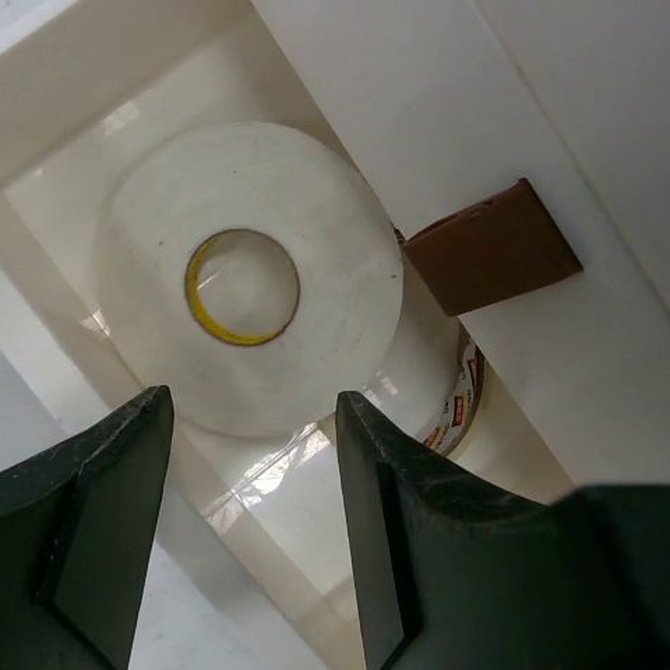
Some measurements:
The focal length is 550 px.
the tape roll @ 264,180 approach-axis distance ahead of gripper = 100 millimeters
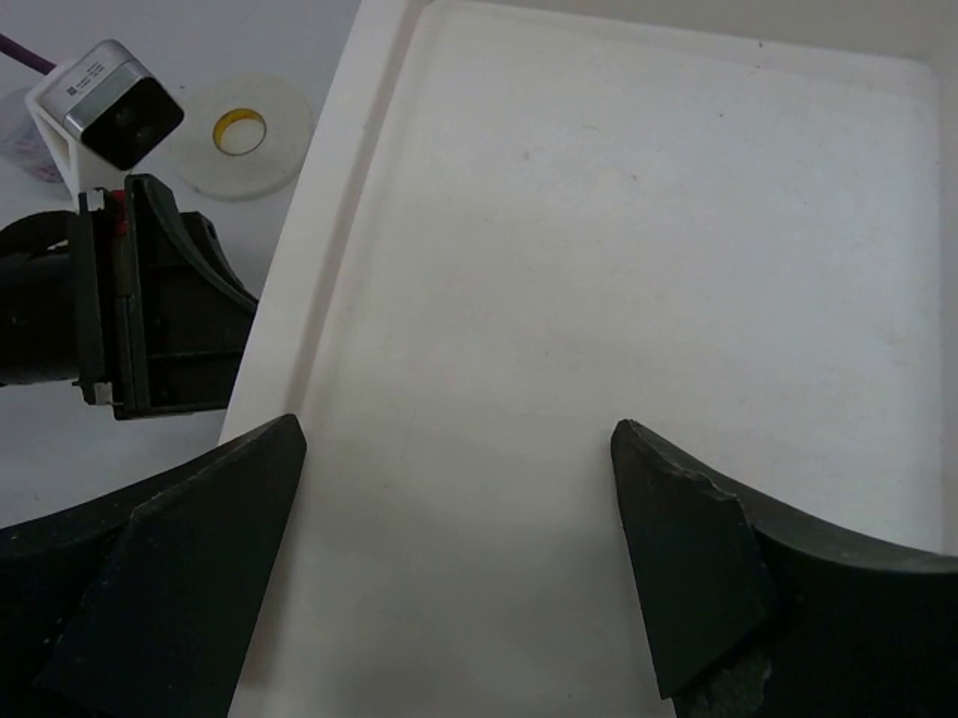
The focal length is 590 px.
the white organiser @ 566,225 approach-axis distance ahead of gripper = 54 millimeters
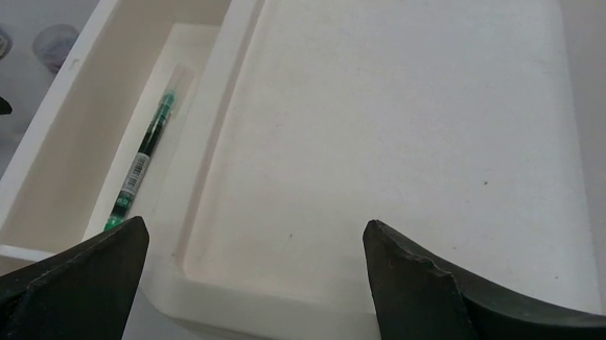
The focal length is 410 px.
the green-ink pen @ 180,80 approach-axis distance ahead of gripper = 183 millimeters
